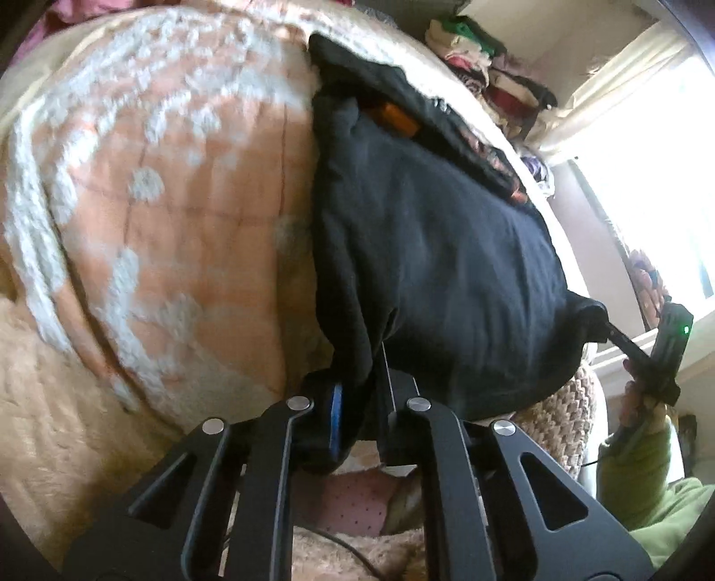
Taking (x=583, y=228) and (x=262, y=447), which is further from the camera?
(x=583, y=228)

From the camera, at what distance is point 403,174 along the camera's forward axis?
0.563ft

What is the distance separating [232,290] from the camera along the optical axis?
106mm

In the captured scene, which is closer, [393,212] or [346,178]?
[346,178]

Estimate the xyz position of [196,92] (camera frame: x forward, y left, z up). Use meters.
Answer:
(0.121, 0.102, 0.123)

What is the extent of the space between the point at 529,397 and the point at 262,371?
225 mm

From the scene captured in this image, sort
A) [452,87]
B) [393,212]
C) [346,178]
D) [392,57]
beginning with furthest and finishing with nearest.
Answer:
1. [452,87]
2. [392,57]
3. [393,212]
4. [346,178]

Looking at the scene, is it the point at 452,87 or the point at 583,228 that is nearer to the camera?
the point at 452,87

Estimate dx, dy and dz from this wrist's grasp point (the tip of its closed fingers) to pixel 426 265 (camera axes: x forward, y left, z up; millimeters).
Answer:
(28, -41, 46)

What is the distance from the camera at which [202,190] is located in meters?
0.11

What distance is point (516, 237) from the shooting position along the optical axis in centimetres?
26.5

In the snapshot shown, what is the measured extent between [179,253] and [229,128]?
78 millimetres

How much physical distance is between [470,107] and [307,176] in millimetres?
831

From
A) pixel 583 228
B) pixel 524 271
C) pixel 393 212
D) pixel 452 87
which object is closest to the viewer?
pixel 393 212

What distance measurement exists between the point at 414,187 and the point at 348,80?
0.411 feet

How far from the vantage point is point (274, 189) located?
12.5 centimetres

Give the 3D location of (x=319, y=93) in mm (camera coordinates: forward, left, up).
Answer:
(191, 32, 162)

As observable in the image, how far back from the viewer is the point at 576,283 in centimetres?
45.2

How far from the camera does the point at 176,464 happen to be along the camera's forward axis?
4.7 cm

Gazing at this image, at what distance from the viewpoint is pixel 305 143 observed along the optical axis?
0.483 ft

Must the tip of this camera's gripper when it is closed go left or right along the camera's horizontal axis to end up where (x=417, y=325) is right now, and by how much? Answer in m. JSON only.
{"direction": "right", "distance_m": 0.032}

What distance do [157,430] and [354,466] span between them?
135 mm

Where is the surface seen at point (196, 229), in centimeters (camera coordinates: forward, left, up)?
(10.2, 6.9, 2.4)

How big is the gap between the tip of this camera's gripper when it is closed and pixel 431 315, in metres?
0.05

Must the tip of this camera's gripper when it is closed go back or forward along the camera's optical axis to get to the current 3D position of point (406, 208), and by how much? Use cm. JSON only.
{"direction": "forward", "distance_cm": 2.9}

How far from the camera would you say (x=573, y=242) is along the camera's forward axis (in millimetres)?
1428

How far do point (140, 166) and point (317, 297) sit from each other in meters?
0.11
